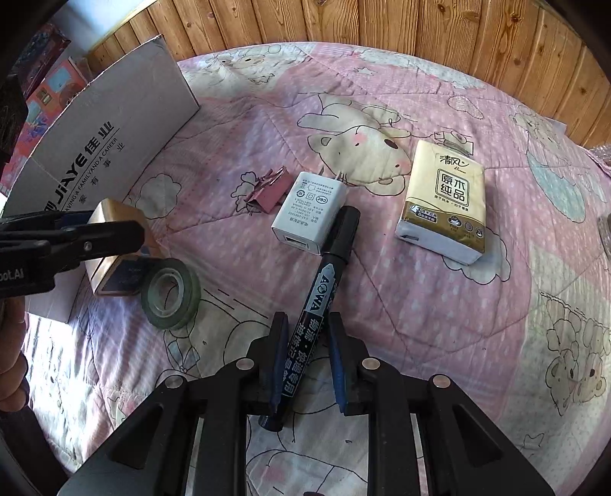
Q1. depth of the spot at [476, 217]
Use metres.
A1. Looks like 0.105 m.

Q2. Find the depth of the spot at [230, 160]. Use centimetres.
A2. Around 16.1 cm.

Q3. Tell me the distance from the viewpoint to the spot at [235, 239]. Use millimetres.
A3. Roughly 142 mm.

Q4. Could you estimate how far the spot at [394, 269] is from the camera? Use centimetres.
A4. I'd say 12.4 cm.

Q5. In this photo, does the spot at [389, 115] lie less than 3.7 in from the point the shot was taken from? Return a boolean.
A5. false

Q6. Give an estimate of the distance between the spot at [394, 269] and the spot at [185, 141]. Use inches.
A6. Best guess: 8.2 in.

